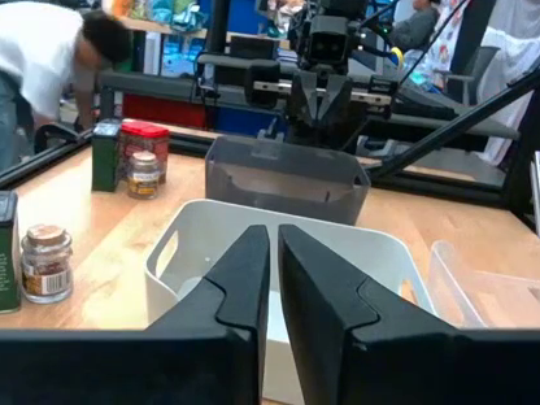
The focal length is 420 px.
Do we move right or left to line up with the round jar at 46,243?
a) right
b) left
b) left
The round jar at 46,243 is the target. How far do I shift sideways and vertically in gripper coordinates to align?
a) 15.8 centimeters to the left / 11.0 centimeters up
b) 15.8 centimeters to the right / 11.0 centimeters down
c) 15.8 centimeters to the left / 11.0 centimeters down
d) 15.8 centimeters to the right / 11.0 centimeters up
c) 15.8 centimeters to the left / 11.0 centimeters down
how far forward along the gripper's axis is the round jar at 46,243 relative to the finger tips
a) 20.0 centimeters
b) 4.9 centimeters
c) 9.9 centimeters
a) 20.0 centimeters
